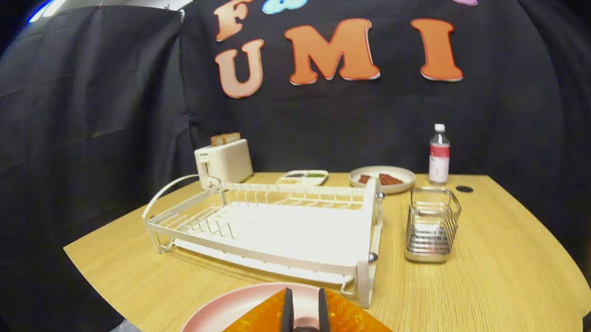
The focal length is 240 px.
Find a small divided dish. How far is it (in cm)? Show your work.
Position in the image: (302, 177)
Edge pixels: (278, 178), (326, 178)
Apparent size = 326 - 278 = 48 px
Real size: about 15.4 cm
Depth = focal length * real size / apparent size = 240 * 15.4 / 48 = 77.0 cm
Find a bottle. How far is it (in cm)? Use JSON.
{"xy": [439, 155], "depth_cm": 56.2}
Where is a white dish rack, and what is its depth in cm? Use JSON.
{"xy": [267, 231], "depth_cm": 44.6}
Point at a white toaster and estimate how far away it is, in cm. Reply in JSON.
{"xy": [224, 161], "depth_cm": 68.6}
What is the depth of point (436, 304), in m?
0.216
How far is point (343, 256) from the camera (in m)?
0.344
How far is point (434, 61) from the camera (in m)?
0.580
